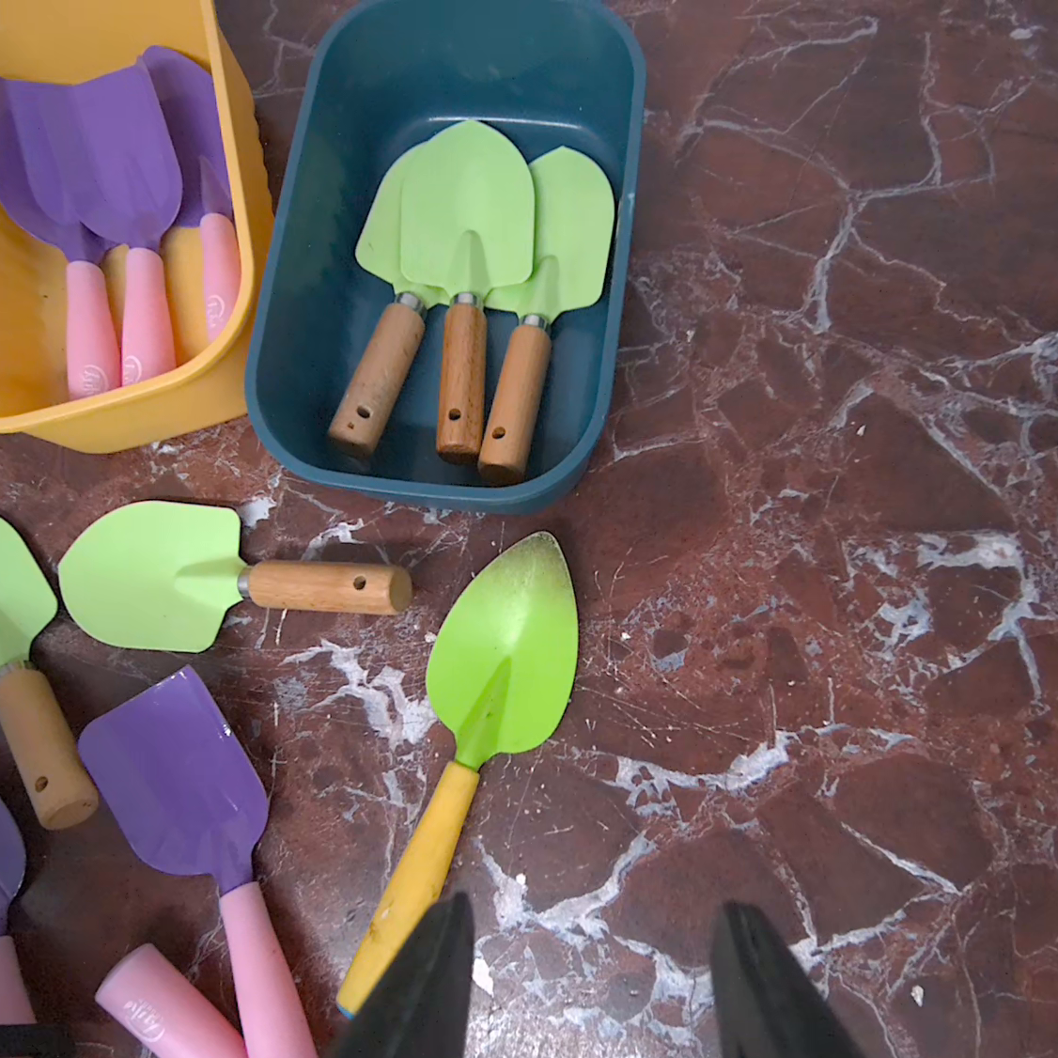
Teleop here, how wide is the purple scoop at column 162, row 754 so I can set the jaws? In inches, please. 2.6
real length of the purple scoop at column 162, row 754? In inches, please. 3.9
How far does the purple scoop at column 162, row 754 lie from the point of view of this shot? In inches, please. 12.2
